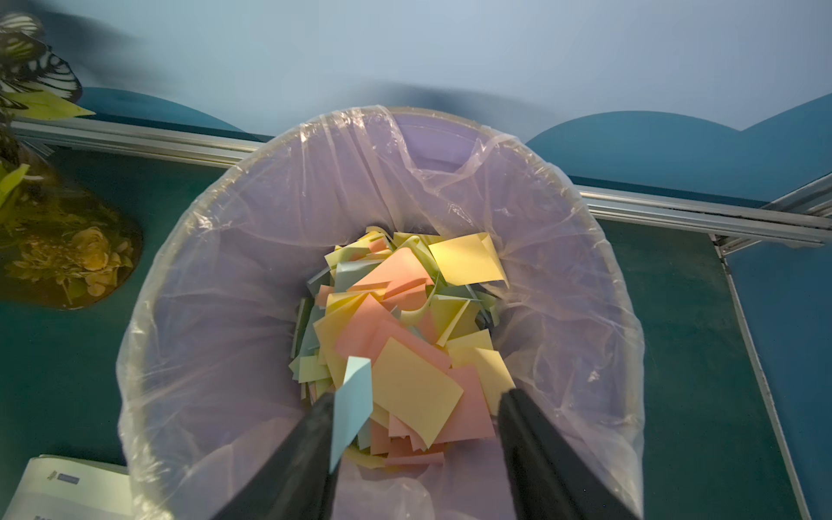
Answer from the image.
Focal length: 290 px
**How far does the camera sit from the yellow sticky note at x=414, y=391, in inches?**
About 9.5 inches.

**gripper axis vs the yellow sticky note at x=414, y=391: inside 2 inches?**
No.

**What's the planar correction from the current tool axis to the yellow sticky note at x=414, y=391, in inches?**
Left 0.1 inches; down 4.6 inches.

